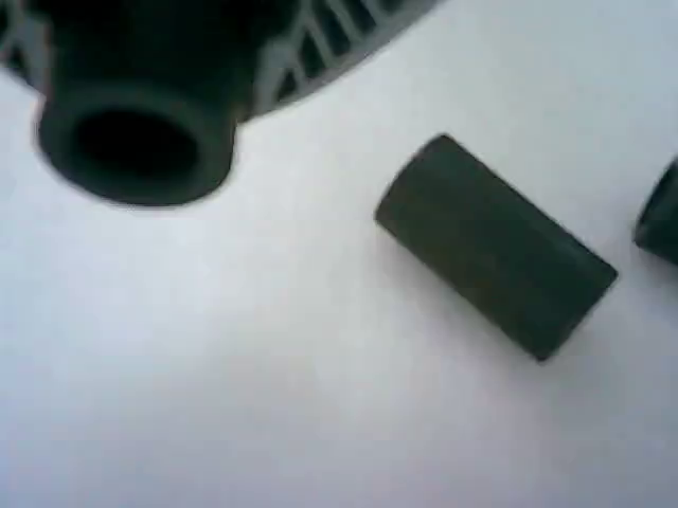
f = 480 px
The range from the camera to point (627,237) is 181 mm.
